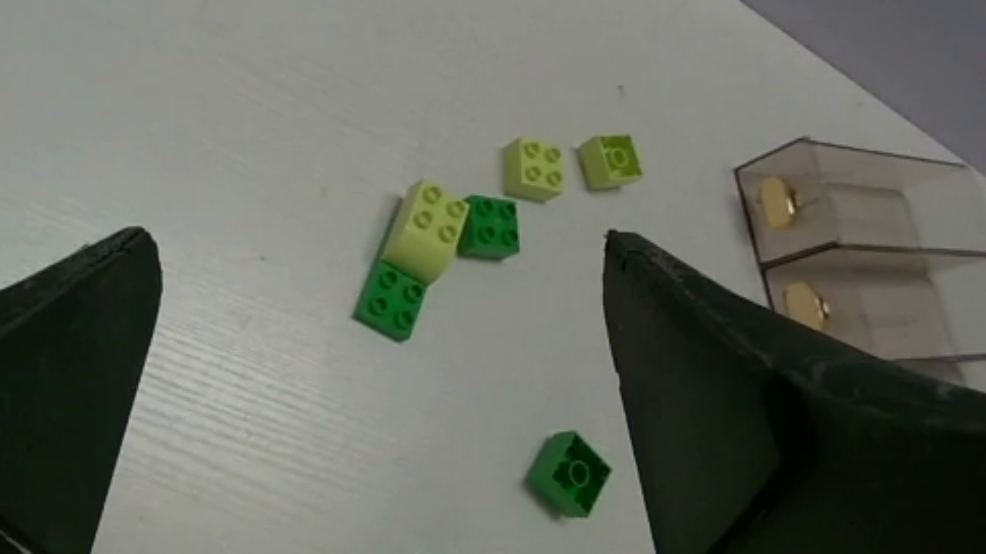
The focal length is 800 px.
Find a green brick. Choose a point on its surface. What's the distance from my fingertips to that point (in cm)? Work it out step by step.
Where the fingertips would meet: at (377, 248), depth ≈ 14.9 cm
Green brick: at (491, 237), depth ≈ 45.8 cm
Forward = object depth − fingertip depth = 45.8 − 14.9 = 30.9 cm
Right of the fingertips ≈ 5.4 cm
Down from the fingertips ≈ 2.8 cm
Straight-line distance = √(forward² + right² + down²) = √(30.9² + 5.4² + 2.8²) = 31.5 cm
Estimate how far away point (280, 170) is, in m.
0.43
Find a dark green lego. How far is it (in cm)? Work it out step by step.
Location: (392, 298)
Edges: (378, 331), (403, 273)
Span in the image = √((403 − 378)² + (331 − 273)²) = 63 px
Real span ≈ 3.4 cm
Depth = focal length × real span ÷ span in the image = 800 × 3.4 ÷ 63 = 43.2 cm
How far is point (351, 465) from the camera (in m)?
0.39
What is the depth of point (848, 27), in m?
0.70
